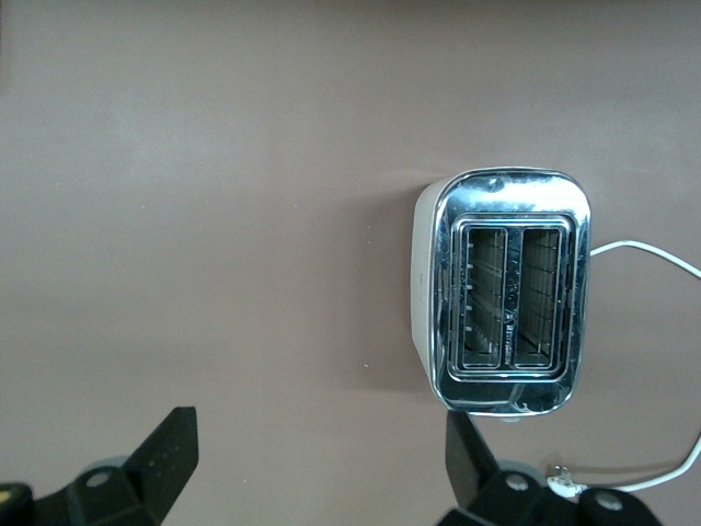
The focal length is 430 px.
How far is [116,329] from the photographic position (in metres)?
0.608

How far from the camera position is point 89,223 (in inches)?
23.14

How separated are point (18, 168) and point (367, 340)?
540 millimetres

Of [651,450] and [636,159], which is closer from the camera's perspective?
[636,159]

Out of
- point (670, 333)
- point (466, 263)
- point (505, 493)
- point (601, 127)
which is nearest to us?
point (505, 493)

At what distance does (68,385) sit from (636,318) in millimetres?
832

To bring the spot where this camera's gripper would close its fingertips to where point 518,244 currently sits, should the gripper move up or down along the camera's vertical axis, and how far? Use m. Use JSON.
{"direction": "up", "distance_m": 0.079}

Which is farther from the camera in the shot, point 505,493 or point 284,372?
point 284,372

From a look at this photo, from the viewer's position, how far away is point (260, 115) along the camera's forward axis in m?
0.567

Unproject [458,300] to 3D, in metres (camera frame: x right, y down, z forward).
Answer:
(0.103, 0.035, 0.414)

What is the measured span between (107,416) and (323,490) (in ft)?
1.120

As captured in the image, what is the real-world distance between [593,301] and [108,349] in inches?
27.53

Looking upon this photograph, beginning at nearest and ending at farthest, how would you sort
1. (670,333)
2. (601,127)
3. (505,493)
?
(505,493)
(601,127)
(670,333)

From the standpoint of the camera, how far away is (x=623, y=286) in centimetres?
59.4

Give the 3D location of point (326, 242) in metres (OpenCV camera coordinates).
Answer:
(-0.037, -0.031, 0.589)

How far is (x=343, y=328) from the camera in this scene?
1.986ft

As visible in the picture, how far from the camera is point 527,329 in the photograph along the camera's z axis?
482 mm

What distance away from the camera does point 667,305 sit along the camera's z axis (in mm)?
597

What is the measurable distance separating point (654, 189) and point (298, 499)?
68.1cm

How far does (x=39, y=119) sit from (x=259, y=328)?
0.411 m

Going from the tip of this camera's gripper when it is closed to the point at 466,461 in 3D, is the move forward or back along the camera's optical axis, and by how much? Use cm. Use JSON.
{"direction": "back", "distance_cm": 4.4}

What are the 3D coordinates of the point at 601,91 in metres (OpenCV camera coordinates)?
(0.331, -0.231, 0.559)

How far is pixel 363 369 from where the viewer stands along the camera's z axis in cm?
61.3

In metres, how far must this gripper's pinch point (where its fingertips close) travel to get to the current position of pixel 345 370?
0.460

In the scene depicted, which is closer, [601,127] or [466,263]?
[466,263]

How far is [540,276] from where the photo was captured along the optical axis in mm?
446

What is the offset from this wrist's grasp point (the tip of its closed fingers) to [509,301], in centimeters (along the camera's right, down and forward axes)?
(16.4, -2.3, 25.2)
